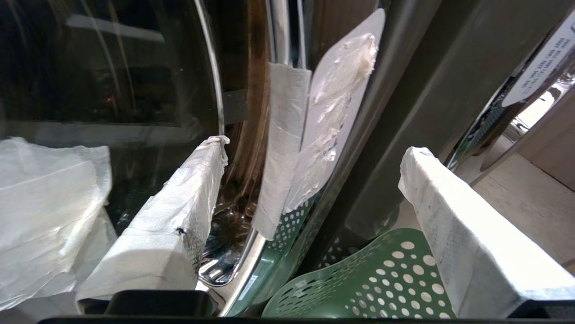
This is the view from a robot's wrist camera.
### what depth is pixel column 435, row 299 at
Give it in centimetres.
That's 43.1 centimetres.

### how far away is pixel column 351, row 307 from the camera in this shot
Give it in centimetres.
It's about 53.2 centimetres away.

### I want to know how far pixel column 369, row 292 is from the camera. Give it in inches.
Depth: 19.7 inches.

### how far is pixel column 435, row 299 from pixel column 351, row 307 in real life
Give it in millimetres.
Best guess: 156 millimetres.

